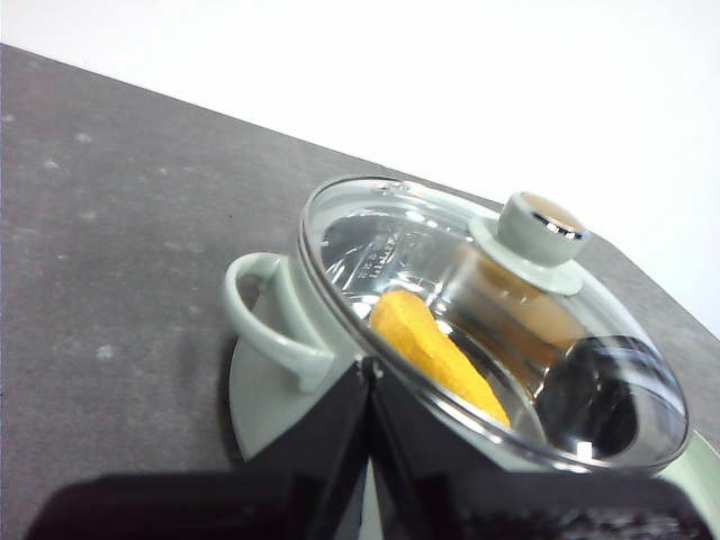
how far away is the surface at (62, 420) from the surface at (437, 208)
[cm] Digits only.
27.7
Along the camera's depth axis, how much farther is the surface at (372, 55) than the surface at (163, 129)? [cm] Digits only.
15.5
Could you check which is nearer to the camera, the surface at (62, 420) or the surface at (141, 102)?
surface at (62, 420)
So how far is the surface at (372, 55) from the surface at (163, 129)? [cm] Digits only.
33.7
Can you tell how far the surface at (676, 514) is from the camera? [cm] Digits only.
5.2
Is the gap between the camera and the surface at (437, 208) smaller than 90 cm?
Yes
